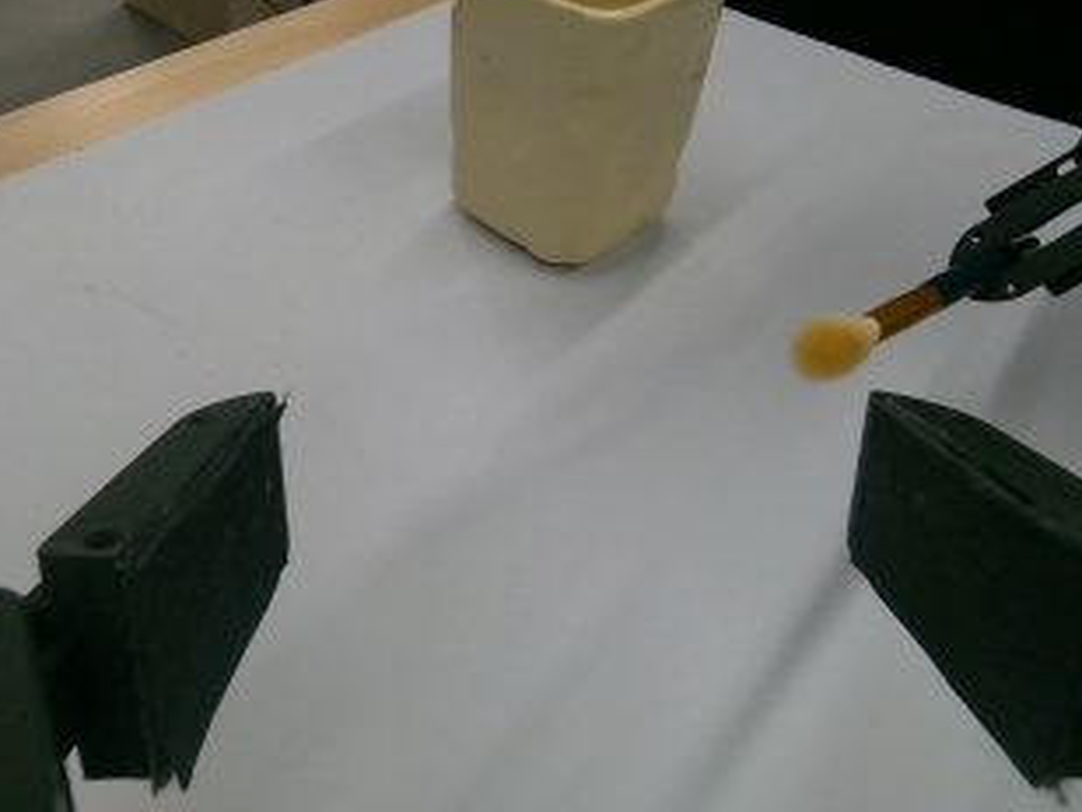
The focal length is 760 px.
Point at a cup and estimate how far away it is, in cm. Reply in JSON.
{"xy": [579, 61], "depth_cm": 24.7}
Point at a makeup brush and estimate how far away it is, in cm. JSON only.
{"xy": [831, 348], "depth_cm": 13.1}
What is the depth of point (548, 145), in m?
0.276
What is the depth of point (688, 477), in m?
0.253
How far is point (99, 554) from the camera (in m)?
0.062
